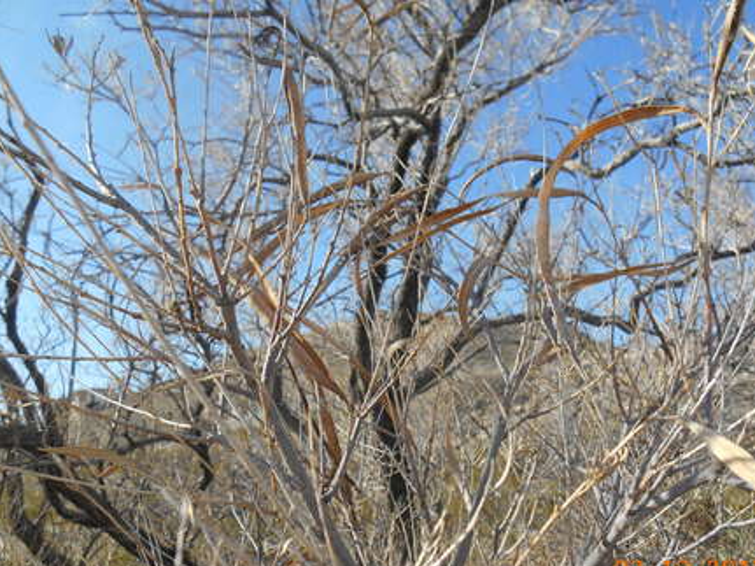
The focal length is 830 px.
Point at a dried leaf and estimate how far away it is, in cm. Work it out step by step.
Location: (568, 155)
Edge pixels: (538, 270), (642, 106)
Size in the image = sqrt((642 - 538)**2 + (270 - 106)**2) = 194 px
Real size ~ 11.0 cm
Depth = focal length * real size / size in the image = 830 * 11.0 / 194 = 47.1 cm
